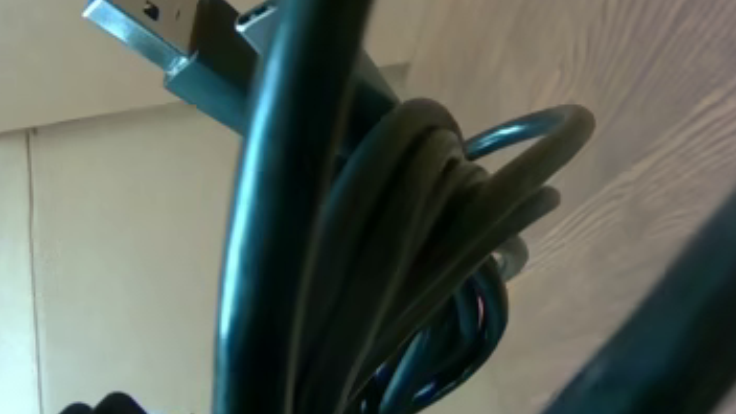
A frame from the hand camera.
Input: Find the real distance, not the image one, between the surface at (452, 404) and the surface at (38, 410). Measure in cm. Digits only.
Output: 61.3
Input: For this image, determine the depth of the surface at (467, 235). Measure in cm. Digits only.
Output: 10.6
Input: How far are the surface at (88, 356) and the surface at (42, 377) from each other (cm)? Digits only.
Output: 7.7
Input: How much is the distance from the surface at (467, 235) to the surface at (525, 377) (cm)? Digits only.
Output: 85.0
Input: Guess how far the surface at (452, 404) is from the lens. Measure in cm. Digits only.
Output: 100.4
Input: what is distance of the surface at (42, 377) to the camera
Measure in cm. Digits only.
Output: 96.9
